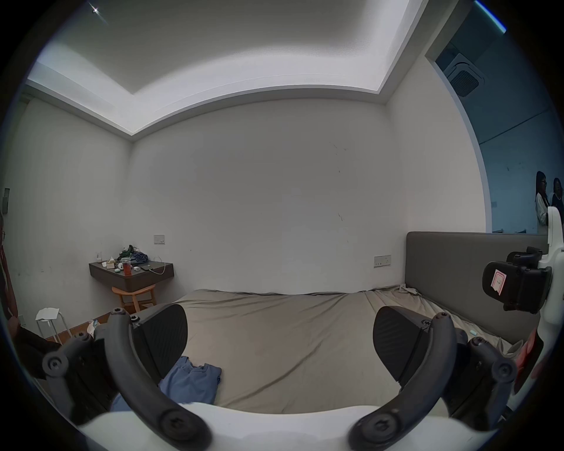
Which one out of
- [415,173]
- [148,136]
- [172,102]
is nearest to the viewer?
[415,173]

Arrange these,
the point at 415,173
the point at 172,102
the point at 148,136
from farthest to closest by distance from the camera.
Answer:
the point at 148,136
the point at 172,102
the point at 415,173

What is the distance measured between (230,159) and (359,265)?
1482mm

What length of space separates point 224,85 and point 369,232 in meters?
2.01

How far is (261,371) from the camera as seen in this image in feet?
1.62

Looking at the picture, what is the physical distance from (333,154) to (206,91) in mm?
1467

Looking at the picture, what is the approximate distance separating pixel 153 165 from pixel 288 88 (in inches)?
66.87

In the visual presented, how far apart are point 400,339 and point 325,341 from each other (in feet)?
2.73

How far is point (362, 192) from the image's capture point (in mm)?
1308

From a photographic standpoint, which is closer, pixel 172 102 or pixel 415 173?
pixel 415 173

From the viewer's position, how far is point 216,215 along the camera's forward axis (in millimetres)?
1411

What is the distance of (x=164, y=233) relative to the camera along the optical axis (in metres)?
1.46

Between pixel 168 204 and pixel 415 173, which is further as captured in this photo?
pixel 168 204

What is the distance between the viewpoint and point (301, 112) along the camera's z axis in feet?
4.44

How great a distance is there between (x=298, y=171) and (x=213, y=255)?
3.432 feet

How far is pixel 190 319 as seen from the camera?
33.52 inches

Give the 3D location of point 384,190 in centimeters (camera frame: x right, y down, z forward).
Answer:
(91.6, -32.0, 128.9)

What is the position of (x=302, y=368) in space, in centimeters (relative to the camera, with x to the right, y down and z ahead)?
(8.0, 57.5, 51.3)

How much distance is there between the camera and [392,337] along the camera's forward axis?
60 millimetres

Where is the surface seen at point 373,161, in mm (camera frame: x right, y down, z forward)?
(828, -587, 1300)

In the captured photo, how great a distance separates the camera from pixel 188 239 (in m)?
1.44

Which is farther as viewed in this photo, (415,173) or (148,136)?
(148,136)

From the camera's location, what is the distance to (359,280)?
130.2cm
